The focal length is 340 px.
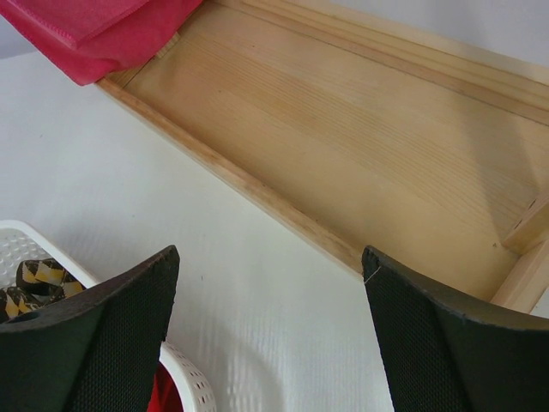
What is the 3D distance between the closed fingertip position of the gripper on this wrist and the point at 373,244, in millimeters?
192

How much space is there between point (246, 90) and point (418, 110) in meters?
0.210

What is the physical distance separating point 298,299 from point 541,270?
19.0cm

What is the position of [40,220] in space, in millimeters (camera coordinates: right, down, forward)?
(-322, 18, 460)

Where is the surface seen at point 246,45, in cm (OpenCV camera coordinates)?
(-3.7, -22.5, 46.3)

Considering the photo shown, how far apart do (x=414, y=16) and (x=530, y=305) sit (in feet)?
1.153

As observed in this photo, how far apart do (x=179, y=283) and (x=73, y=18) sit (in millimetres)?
321

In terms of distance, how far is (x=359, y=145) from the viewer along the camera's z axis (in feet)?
1.168

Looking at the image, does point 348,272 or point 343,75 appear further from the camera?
point 343,75

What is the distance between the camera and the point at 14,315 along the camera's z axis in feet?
1.227

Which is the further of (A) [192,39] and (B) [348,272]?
(A) [192,39]

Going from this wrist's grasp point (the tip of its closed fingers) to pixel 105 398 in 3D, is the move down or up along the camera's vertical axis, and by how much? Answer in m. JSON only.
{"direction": "down", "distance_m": 0.028}

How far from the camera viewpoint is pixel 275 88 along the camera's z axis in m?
0.419

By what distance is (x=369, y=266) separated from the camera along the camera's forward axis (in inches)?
5.46

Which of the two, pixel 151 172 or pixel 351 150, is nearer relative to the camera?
pixel 351 150

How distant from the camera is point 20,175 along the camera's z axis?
510 millimetres

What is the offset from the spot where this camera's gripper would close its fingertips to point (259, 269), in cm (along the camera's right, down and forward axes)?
(-1.2, 4.4, 19.4)

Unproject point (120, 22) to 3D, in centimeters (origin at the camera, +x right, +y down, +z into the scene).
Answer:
(-19.4, -23.4, 42.1)

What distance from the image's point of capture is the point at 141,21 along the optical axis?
1.450ft

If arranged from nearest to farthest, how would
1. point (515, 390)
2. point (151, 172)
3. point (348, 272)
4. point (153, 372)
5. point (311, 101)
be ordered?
point (515, 390) → point (153, 372) → point (348, 272) → point (311, 101) → point (151, 172)

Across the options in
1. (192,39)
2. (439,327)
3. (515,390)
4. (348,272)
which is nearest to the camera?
(515,390)

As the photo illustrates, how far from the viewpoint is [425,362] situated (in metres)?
0.088

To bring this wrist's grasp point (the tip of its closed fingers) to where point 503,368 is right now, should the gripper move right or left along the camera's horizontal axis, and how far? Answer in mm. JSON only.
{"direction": "right", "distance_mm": 42}

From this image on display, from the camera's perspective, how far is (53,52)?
0.388 m

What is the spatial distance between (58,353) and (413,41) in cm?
37.5

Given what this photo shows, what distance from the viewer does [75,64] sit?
0.414 metres

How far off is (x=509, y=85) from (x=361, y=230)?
7.32 inches
